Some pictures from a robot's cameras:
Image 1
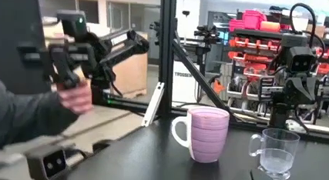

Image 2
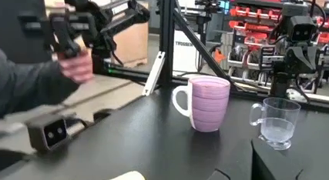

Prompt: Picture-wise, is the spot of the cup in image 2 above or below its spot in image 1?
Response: above

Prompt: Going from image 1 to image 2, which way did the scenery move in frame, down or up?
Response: up

